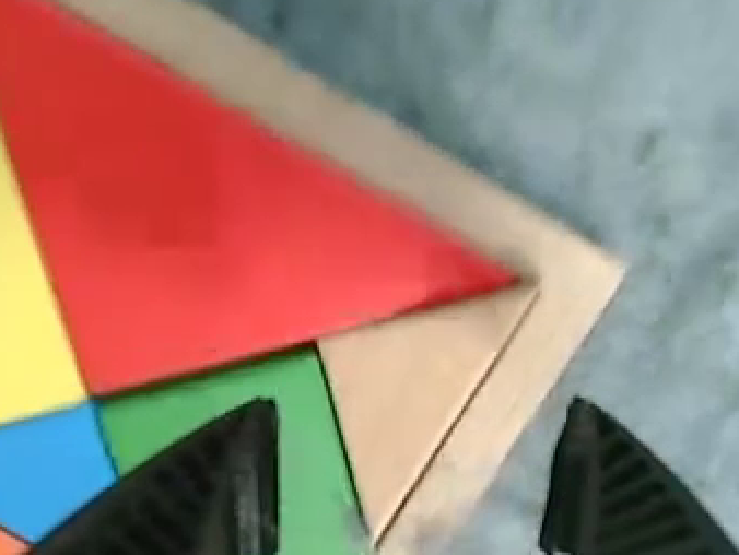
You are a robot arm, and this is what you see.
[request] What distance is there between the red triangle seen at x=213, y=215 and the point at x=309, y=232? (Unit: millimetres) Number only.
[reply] 15
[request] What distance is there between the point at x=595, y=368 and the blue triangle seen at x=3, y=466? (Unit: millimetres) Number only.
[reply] 95
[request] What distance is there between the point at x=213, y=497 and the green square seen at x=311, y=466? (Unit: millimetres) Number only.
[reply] 51
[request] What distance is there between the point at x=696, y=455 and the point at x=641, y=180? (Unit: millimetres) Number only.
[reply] 47
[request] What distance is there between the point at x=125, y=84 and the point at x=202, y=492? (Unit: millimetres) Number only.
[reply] 64
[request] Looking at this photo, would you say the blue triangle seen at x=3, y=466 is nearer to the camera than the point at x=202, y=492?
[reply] No
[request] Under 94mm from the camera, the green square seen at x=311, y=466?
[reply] No
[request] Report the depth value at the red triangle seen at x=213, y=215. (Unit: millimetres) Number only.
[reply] 146
